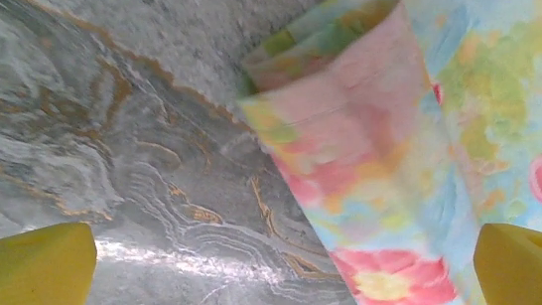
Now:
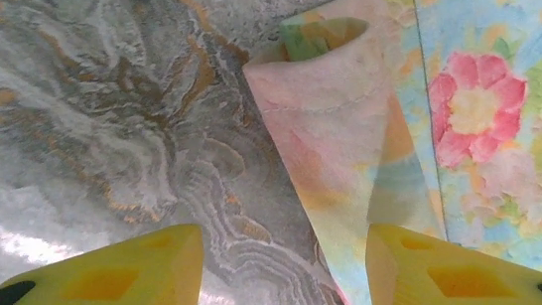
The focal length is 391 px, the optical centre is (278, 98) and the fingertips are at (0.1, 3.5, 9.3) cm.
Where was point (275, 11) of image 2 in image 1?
[174, 18]
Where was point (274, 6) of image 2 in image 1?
[172, 14]
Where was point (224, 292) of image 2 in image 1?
[190, 271]
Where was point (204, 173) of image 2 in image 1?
[144, 172]
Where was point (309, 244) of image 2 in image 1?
[261, 219]
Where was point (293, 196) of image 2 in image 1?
[234, 179]
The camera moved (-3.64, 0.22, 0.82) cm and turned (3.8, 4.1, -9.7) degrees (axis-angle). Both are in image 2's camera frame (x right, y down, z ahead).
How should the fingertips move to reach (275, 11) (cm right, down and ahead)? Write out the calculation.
Match in image 1: (174, 18)
Lens distortion: small
With the camera's turn undone = (174, 18) rotated by (-3.8, -4.1, 9.7) degrees = (158, 24)
Shift in x = 158 - 275 = -117 px
Pixels from centre = 158 - 278 = -120 px
Depth = (focal length * move right - pixels from centre * move ahead) / shift = (391 * (-3.64) - (-120) * 0.82) / (-117) = (-1423.24 - (-98.4)) / (-117) = -1324.84 / (-117) = 11.3 cm
Right of the camera = (x - centre x) * depth / focal length = (275 - 278) * 11.3 / 391 = -0.1 cm
Down from the camera = (y - centre y) * depth / focal length = (11 - 98) * 11.3 / 391 = -2.5 cm
Offset = (right, down, depth) - fingertips = (-0.1, -2.5, 11.3) - (0.1, 3.5, 9.3) = (-0.2, -6.0, 2.0) cm
Would the fingertips close on that exact spot? no
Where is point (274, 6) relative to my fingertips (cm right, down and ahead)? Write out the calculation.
Match in image 1: (172, 14)
Lens distortion: small
With the camera's turn undone = (172, 14) rotated by (-3.8, -4.1, 9.7) degrees = (157, 20)
Shift in x = 157 - 274 = -117 px
Pixels from centre = 157 - 278 = -121 px
Depth = (focal length * move right - pixels from centre * move ahead) / shift = (391 * (-3.64) - (-121) * 0.82) / (-117) = (-1423.24 - (-99.22)) / (-117) = -1324.02 / (-117) = 11.3 cm
Right of the camera = (x - centre x) * depth / focal length = (274 - 278) * 11.3 / 391 = -0.1 cm
Down from the camera = (y - centre y) * depth / focal length = (6 - 98) * 11.3 / 391 = -2.7 cm
Offset = (right, down, depth) - fingertips = (-0.1, -2.7, 11.3) - (0.1, 3.5, 9.3) = (-0.2, -6.2, 2.0) cm
Would the fingertips close on that exact spot? no
